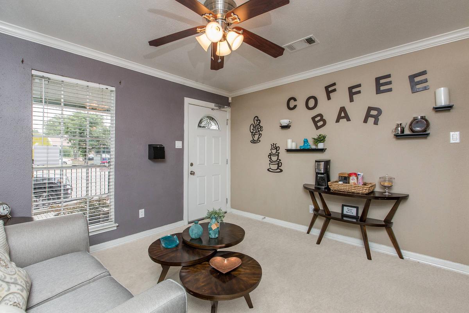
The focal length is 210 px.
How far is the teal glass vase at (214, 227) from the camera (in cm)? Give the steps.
Edges: (213, 216), (213, 238)
True size: about 22.5 cm
Size in pixels = 238 - 216 = 22 px
Distance = focal length * true size / size in pixels = 210 * 22.5 / 22 = 214.8 cm
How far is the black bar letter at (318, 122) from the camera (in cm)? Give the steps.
Edges: (315, 114), (322, 127)
True size: about 23.0 cm
Size in pixels = sqrt((322 - 315)^2 + (127 - 114)^2) = 15 px
Distance = focal length * true size / size in pixels = 210 * 23.0 / 15 = 322.0 cm
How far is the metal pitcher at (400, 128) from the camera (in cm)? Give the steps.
Edges: (392, 130), (404, 130)
True size: about 15.3 cm
Size in pixels = 404 - 392 = 12 px
Distance = focal length * true size / size in pixels = 210 * 15.3 / 12 = 267.8 cm
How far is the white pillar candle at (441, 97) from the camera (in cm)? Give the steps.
Edges: (442, 87), (442, 105)
True size: about 20.3 cm
Size in pixels = 105 - 87 = 18 px
Distance = focal length * true size / size in pixels = 210 * 20.3 / 18 = 236.8 cm
